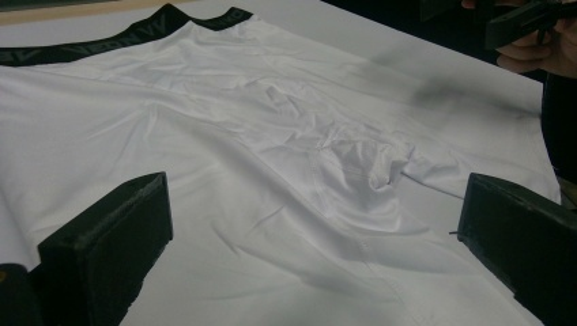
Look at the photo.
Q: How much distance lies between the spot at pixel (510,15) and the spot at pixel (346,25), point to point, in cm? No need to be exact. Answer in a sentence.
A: It's about 30 cm.
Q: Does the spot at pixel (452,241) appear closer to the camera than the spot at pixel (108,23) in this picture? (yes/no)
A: yes
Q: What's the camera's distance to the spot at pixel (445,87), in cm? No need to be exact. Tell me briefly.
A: Looks like 38 cm.
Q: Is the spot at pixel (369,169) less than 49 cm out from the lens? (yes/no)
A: yes
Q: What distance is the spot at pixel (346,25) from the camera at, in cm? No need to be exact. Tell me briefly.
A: Approximately 50 cm.
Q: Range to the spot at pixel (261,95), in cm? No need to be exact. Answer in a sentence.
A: It's about 28 cm away.
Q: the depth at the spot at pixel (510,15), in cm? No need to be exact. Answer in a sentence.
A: Its depth is about 23 cm.
